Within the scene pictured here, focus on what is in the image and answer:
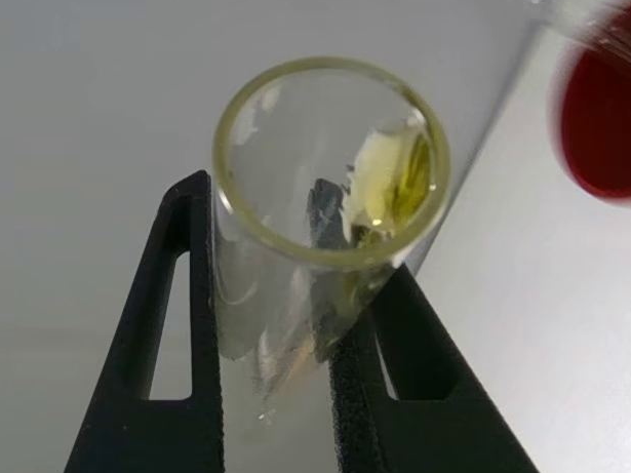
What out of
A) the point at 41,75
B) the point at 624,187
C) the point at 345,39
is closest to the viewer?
the point at 624,187

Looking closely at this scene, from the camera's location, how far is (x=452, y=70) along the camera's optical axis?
469mm

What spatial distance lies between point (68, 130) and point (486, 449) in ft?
1.328

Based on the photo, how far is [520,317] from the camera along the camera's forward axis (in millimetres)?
459

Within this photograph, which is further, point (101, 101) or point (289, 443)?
point (289, 443)

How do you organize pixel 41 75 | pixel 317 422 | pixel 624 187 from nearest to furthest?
pixel 624 187 < pixel 41 75 < pixel 317 422

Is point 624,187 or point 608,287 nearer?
point 624,187

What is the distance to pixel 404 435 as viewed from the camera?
0.260ft

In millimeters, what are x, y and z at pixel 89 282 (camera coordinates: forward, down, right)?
(515, 38, -183)

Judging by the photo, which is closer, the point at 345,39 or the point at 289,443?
the point at 345,39

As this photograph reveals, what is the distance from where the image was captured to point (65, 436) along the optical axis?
2.086 ft

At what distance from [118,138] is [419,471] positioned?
0.403m

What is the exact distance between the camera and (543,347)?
1.446 ft

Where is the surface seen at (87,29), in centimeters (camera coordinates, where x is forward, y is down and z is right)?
(38.6, -12.7, -13.9)

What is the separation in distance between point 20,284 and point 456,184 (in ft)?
1.154

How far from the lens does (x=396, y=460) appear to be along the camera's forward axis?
3.00 inches

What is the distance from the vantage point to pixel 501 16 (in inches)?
17.74

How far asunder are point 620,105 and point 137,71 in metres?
0.269

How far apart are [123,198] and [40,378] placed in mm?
214

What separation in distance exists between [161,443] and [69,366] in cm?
54.6

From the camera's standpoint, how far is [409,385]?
0.095m

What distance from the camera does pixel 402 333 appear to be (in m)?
0.100

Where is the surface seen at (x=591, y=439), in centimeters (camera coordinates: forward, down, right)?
(40.3, 11.3, 15.1)
